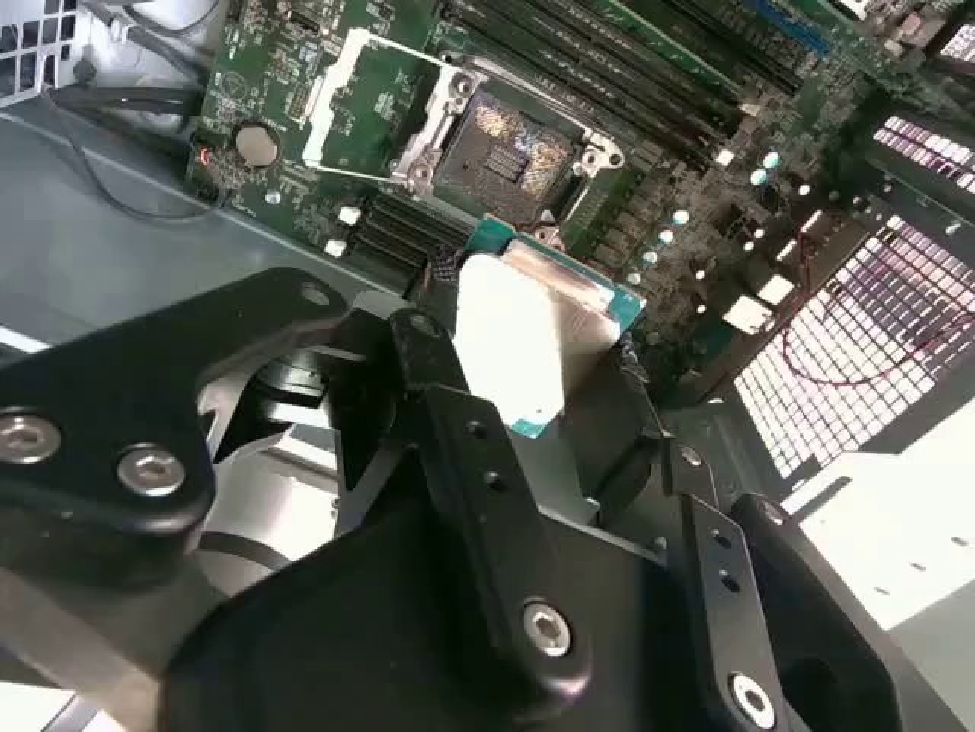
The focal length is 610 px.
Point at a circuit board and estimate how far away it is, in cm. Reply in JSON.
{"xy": [658, 138], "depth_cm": 29.4}
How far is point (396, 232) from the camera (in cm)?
32.5
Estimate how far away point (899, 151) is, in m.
0.267
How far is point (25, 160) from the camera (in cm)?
27.2
